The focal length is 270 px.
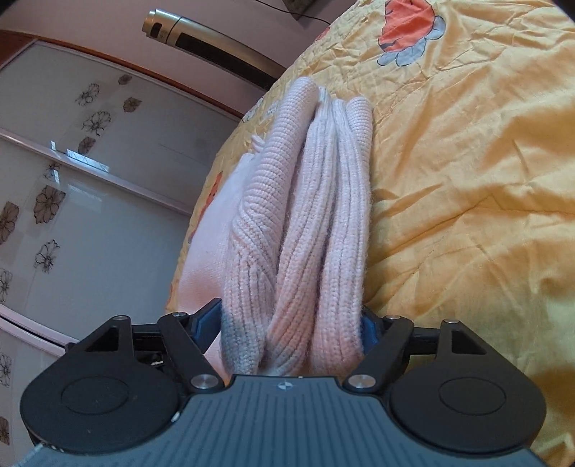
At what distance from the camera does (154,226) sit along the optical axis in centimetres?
105.2

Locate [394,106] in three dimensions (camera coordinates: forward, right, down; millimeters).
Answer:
(191, 93, -113)

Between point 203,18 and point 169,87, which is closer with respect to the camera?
point 203,18

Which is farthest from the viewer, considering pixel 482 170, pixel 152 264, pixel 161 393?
pixel 152 264

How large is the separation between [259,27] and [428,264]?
139.9 centimetres

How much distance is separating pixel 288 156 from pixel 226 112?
1605mm

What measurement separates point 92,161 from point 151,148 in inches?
11.83

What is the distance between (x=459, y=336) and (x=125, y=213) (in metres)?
1.179

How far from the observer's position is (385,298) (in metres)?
0.140

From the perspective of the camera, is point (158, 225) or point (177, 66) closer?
point (158, 225)

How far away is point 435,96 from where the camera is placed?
151 mm

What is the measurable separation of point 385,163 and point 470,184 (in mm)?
73

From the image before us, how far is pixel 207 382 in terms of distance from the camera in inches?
2.19

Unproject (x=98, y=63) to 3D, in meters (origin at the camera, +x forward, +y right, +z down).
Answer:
(1.052, -1.120, -1.073)

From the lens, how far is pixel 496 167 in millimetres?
101

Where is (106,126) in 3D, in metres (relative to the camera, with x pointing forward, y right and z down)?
(1.009, -0.864, -0.554)

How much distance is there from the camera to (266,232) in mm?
123

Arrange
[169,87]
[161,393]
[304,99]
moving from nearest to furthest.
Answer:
[161,393]
[304,99]
[169,87]

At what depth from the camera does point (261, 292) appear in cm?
11.6

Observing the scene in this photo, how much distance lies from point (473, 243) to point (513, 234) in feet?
0.074

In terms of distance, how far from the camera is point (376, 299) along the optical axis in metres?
0.145

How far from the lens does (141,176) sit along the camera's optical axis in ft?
3.463

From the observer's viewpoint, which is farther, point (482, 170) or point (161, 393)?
point (482, 170)
